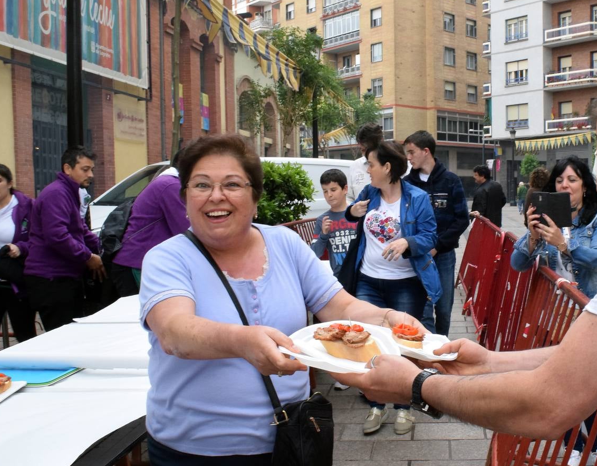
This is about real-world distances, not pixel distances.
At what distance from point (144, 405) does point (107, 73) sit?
14.8 metres

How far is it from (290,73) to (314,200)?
9936mm

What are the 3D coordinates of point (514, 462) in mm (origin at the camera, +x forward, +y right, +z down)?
(2981, 1041, 1103)

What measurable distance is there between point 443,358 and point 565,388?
26.0 inches

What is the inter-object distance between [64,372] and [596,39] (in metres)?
50.8

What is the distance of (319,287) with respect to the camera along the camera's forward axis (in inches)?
98.5

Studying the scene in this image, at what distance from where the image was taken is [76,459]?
225 cm

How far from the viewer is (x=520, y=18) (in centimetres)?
4981

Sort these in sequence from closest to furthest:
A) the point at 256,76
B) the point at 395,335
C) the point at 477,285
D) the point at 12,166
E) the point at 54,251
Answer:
the point at 395,335, the point at 54,251, the point at 477,285, the point at 12,166, the point at 256,76

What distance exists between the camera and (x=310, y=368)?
481cm

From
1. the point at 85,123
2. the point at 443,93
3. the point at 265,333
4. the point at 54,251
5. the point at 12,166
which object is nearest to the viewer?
the point at 265,333

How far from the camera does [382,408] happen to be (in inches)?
183

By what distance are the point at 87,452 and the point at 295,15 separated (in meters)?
61.2

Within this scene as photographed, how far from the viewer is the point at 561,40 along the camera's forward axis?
154 ft

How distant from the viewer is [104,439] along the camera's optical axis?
2426 millimetres

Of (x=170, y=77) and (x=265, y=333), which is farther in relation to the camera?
(x=170, y=77)

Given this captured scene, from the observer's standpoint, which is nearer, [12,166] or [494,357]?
[494,357]

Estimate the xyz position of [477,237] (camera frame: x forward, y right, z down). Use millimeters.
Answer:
(9638, 2779, 66)

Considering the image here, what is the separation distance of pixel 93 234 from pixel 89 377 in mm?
2963

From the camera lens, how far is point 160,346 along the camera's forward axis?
2191 mm

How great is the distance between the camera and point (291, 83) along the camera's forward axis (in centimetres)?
1821

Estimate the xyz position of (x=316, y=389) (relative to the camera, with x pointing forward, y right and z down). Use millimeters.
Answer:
(5468, 156, 1383)

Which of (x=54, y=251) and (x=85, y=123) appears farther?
(x=85, y=123)
